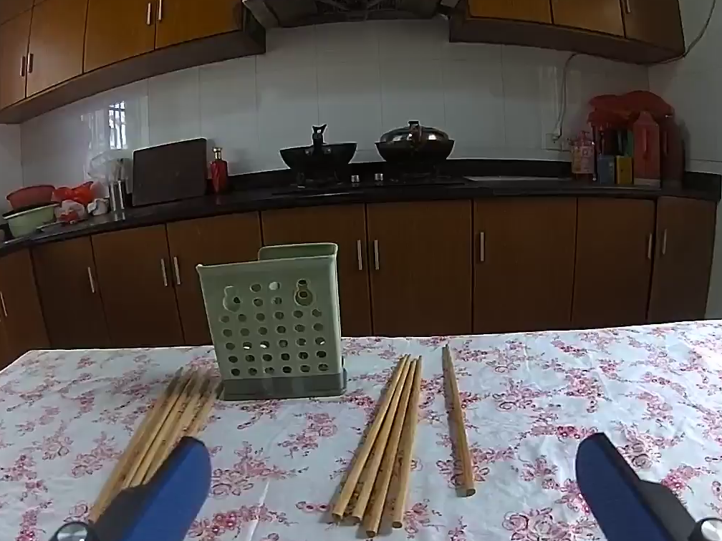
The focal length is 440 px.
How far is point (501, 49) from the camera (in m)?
1.830
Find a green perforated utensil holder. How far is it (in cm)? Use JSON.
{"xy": [275, 321], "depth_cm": 40.5}
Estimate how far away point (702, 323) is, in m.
0.581
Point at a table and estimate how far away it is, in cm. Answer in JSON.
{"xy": [719, 411], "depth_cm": 35.2}
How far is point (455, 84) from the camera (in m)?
1.882
